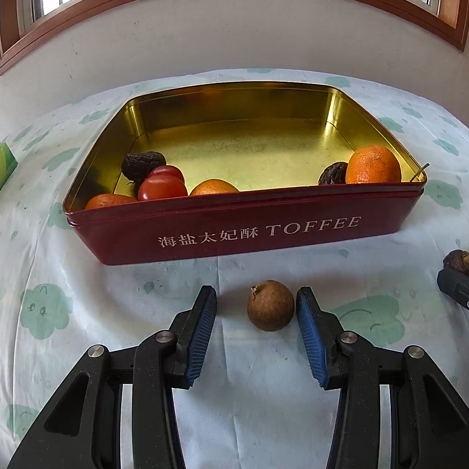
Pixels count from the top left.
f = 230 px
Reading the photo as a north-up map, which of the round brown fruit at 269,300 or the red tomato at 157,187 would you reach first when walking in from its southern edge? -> the round brown fruit
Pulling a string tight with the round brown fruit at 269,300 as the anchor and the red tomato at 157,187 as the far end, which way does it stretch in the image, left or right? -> left
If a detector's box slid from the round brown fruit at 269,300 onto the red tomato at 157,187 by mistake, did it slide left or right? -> left
